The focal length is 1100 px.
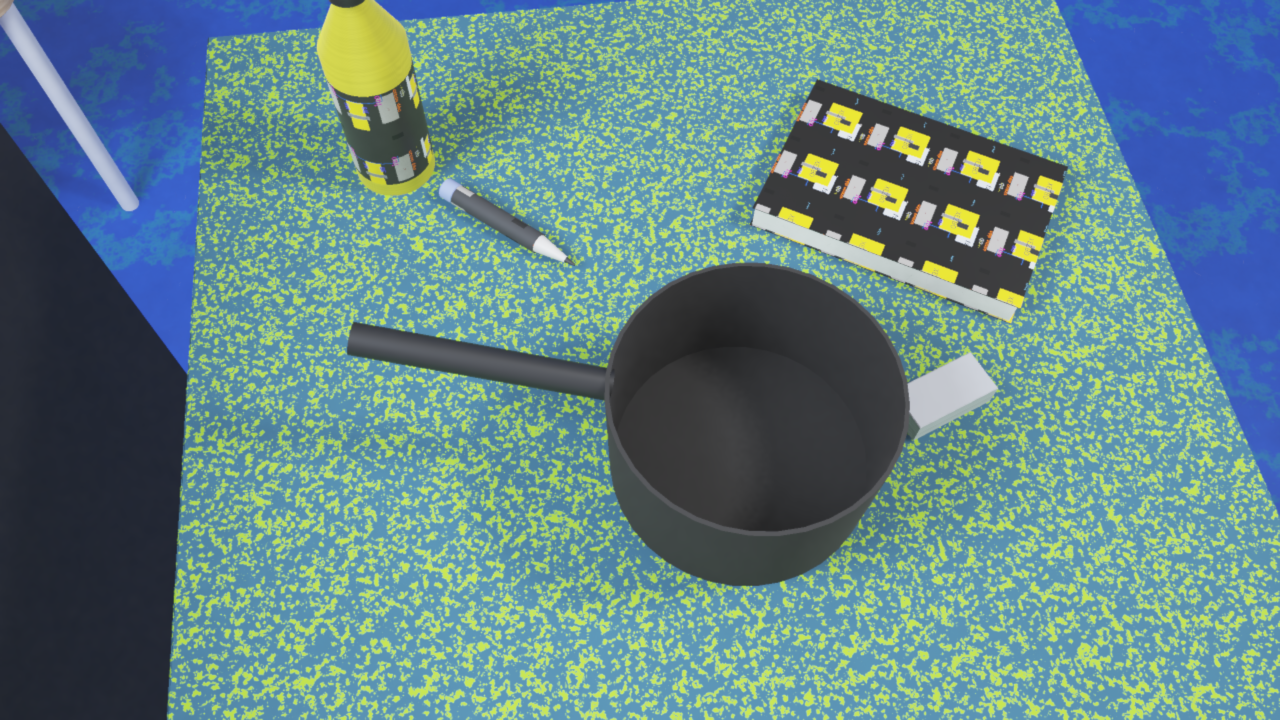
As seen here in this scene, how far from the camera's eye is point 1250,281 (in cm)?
178.0

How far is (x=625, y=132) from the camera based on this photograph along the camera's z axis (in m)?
0.968

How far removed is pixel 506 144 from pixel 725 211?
201mm

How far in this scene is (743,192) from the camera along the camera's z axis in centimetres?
94.0

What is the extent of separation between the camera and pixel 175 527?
56.73 inches

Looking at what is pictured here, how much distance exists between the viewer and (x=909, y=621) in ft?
2.518

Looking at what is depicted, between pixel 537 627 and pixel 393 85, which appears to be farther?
pixel 393 85

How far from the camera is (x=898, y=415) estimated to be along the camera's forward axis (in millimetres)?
735

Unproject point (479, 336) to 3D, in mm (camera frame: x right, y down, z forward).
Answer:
(-126, -19, 868)

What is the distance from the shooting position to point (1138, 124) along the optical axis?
1.931 metres

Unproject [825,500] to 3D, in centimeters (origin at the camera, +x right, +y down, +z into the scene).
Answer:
(13.5, 10.3, 80.4)

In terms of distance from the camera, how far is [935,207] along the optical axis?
35.67 inches

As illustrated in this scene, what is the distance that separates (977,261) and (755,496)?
0.881ft

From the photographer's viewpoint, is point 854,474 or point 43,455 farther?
point 43,455

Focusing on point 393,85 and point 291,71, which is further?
point 291,71

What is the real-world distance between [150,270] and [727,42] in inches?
44.75

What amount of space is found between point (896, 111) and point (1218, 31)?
1.434m

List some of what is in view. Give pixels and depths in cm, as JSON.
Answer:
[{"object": "block", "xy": [947, 394], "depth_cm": 82.6}, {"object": "marker", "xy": [500, 220], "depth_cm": 90.1}]
